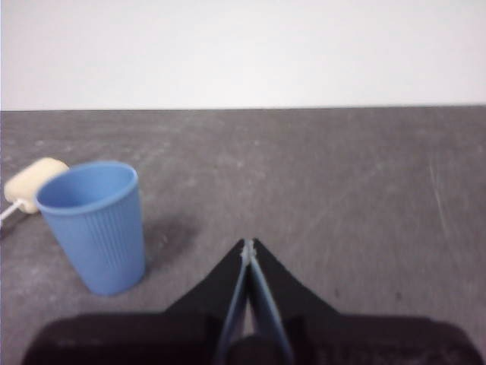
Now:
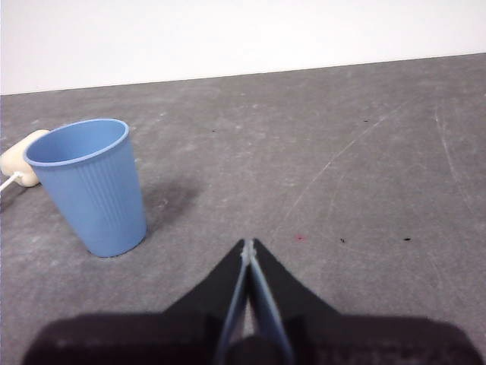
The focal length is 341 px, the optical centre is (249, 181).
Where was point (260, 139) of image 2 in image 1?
[261, 179]
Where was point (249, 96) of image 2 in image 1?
[251, 132]
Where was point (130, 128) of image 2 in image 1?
[134, 157]
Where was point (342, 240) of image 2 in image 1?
[336, 292]
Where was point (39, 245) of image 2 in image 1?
[38, 277]
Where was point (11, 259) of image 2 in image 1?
[10, 291]
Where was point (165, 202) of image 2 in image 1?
[165, 240]
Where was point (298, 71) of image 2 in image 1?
[299, 109]
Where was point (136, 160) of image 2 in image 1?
[139, 195]
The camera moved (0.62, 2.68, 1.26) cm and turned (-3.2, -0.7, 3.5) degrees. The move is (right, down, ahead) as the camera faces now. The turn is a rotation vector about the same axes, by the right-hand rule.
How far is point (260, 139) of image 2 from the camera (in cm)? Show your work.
Match in image 1: (261, 179)
Lens distortion: small
With the camera's turn undone = (261, 179) rotated by (3.2, 0.7, -3.5) degrees = (264, 159)
Shift in y = 159 - 139 = 20 px
Pixels from centre = 159 - 181 = -22 px
Depth = (focal length * move down - pixels from centre * move ahead) / shift = (341 * 2.68 - (-22) * 1.26) / 20 = (913.88 - (-27.72)) / 20 = 941.6 / 20 = 47.1 cm
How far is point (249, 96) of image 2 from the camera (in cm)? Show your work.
Match in image 1: (251, 132)
Lens distortion: small
With the camera's turn undone = (251, 132) rotated by (3.2, 0.7, -3.5) degrees = (252, 112)
Shift in y = 112 - 96 = 16 px
Pixels from centre = 112 - 181 = -69 px
Depth = (focal length * move down - pixels from centre * move ahead) / shift = (341 * 2.68 - (-69) * 1.26) / 16 = (913.88 - (-86.94)) / 16 = 1000.82 / 16 = 62.6 cm
